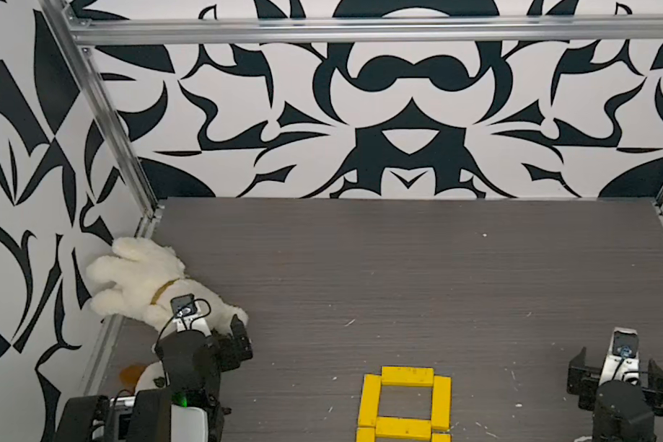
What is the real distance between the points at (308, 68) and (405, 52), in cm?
18.3
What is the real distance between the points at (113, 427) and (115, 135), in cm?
74.6
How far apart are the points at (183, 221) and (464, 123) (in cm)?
65.3
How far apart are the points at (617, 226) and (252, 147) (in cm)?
82.5
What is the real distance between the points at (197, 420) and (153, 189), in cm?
72.3
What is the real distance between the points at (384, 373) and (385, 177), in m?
0.472
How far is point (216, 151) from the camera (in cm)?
115.4
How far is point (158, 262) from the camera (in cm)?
100.4
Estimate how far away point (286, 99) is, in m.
1.073
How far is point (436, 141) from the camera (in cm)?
115.7
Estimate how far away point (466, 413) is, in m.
0.916
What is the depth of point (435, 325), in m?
1.036
